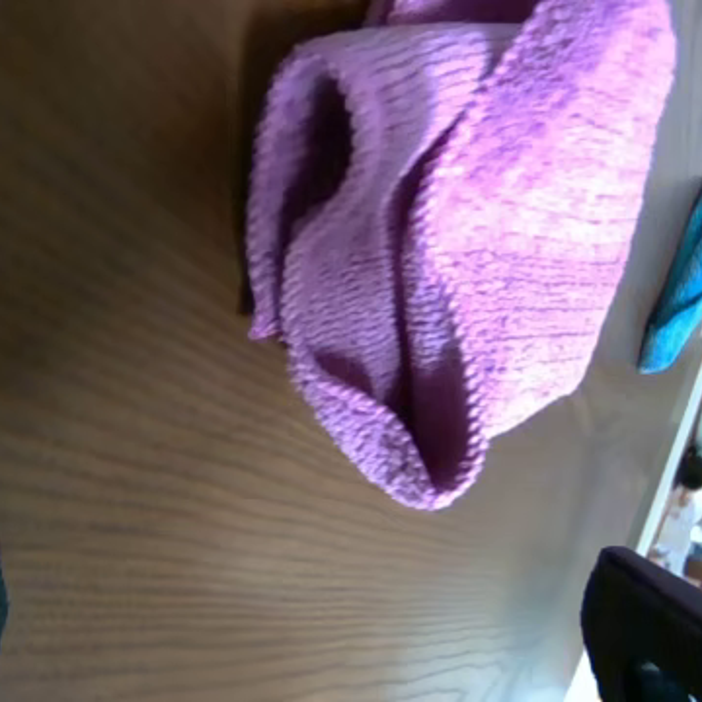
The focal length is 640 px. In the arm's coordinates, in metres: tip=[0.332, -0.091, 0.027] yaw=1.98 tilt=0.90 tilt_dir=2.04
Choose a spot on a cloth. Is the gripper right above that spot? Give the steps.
Cloth: at (459, 233)
Going straight down, the gripper lands at: (112, 477)
Error right in the picture ≈ 0.066 m
Error up in the picture ≈ 0.040 m
Picture right, in the arm's axes = (cos(yaw), sin(yaw)) = (cos(1.98), sin(1.98)) = (-0.398, 0.917)
Picture up, in the arm's axes = (-sin(yaw), cos(yaw)) = (-0.917, -0.398)
Move = error right × picture right + error up × picture up = 0.066 × (-0.398, 0.917) + 0.040 × (-0.917, -0.398) = (-0.063, 0.045) m
New position = tip + move = (0.332, -0.091) + (-0.063, 0.045) = (0.269, -0.046) m
Length of the move = √((-0.063)² + 0.045²) = 0.077 m
Lined up (within 0.02 m)? 0.077 ≥ 0.02, so no
